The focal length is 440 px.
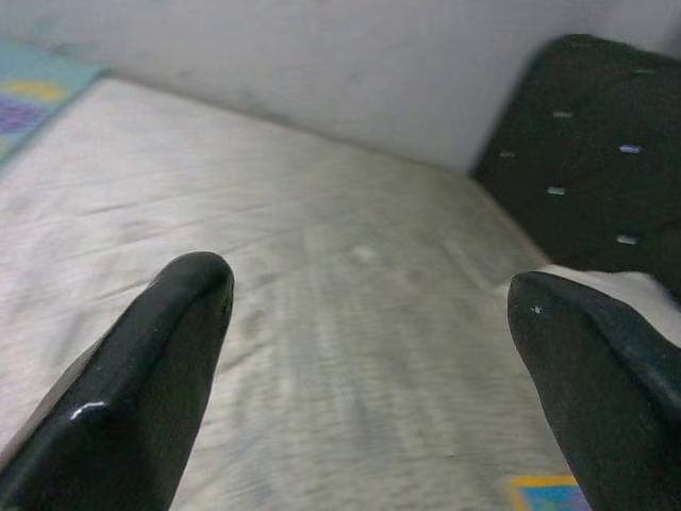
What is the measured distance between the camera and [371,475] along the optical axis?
1.629ft

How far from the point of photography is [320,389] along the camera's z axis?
57.3 centimetres

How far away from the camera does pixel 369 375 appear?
2.048 feet

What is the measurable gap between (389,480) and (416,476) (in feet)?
0.122

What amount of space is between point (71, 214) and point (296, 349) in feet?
1.394

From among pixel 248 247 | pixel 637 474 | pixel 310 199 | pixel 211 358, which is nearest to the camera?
pixel 637 474

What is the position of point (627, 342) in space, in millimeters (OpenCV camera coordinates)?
(45, 14, 69)

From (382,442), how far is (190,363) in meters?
0.515

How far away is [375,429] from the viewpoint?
55.1cm

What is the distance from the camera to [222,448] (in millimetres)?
463

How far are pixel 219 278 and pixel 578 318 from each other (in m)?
0.070

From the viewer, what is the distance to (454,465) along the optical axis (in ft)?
1.798

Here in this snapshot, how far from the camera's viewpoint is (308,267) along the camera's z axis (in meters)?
0.788

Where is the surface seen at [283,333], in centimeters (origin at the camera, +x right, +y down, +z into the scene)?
(-8.9, 11.7, 63.3)

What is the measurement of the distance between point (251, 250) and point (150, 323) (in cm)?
71.6

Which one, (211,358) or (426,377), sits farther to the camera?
(426,377)

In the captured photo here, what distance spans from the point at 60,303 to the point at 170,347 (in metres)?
0.581

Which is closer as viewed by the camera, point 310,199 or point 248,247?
point 248,247

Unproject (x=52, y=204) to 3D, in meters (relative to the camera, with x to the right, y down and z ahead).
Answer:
(-0.468, -0.079, 0.692)

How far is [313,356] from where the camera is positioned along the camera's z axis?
2.025 ft

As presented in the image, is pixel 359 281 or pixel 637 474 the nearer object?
pixel 637 474

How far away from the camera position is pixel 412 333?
0.739 m

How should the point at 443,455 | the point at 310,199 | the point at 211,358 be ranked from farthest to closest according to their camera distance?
the point at 310,199
the point at 443,455
the point at 211,358
